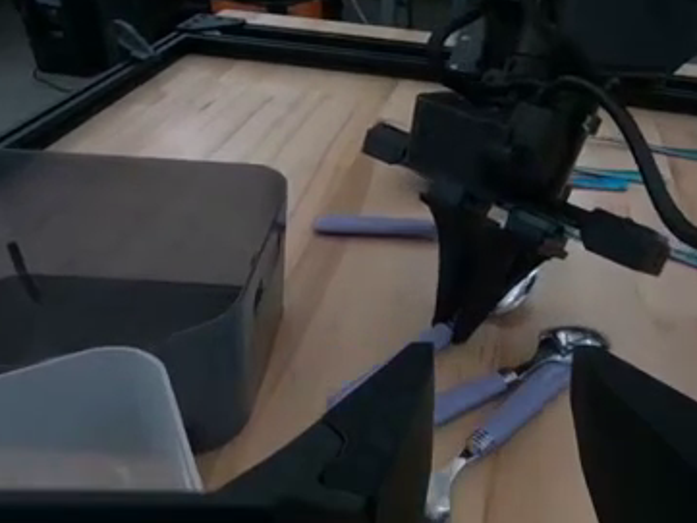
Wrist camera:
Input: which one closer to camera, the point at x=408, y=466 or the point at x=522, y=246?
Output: The point at x=408, y=466.
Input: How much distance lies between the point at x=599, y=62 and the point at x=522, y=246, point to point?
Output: 0.108 m.
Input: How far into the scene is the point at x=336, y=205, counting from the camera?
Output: 0.483 m.
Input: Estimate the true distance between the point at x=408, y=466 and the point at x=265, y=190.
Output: 0.304 m.
